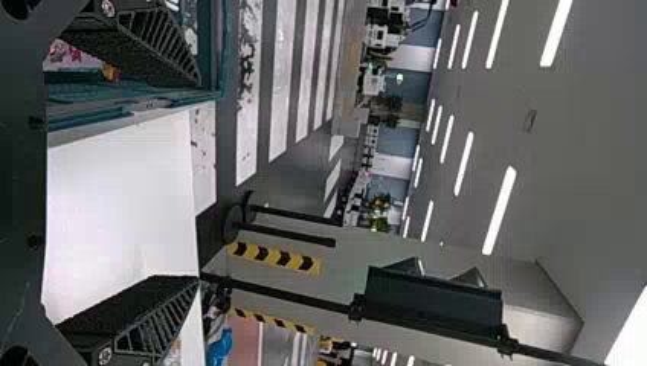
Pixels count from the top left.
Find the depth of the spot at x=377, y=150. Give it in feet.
From the look of it, the spot at x=377, y=150 is 48.2 ft from the camera.
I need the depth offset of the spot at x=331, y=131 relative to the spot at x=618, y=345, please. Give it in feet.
The spot at x=331, y=131 sits deeper in the scene than the spot at x=618, y=345, by 16.0 ft.
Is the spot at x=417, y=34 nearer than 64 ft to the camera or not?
Yes
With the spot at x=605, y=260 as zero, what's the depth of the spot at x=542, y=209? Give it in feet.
Behind the spot at x=605, y=260, at a greater camera distance, sits the spot at x=542, y=209, by 3.0 ft.
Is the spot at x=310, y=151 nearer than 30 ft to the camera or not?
Yes
